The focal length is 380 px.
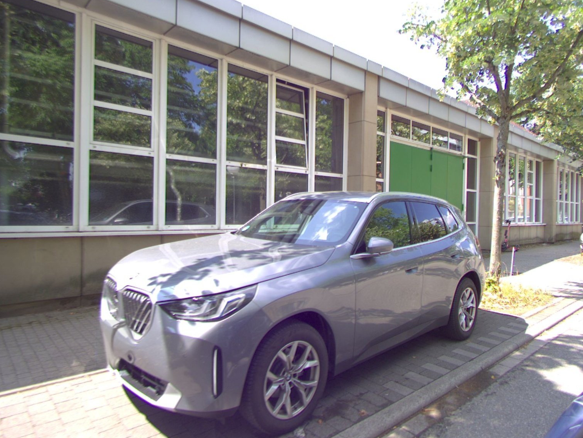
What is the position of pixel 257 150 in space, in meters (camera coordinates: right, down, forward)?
(-0.70, -1.33, 7.69)

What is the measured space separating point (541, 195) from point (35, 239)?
21792 millimetres

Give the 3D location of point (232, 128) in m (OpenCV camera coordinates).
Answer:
(-1.16, -1.68, 7.35)

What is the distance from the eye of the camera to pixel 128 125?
6165mm

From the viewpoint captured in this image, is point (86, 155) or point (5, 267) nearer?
point (5, 267)

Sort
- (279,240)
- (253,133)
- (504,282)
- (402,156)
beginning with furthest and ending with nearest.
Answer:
(402,156) > (504,282) > (253,133) > (279,240)

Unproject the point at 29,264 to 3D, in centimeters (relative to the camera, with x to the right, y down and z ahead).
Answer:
(-343, 56, 489)

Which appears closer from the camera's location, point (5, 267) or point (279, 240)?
point (279, 240)

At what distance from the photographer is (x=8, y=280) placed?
186 inches

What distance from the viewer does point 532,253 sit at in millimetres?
14175

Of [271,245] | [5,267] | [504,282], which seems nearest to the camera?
[271,245]

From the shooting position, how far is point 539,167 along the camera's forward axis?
781 inches

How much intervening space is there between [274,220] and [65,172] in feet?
10.9

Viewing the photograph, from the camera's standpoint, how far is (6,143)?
5.02 metres

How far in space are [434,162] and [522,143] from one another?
20.5 ft

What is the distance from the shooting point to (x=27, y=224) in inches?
197

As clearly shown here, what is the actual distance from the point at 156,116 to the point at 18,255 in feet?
9.11

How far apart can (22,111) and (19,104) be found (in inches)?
4.1

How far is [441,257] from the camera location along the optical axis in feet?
13.3

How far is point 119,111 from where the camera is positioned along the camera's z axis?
593 centimetres

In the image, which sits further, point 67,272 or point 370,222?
point 67,272

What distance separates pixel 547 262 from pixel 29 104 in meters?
13.7

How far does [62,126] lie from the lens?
5459 mm
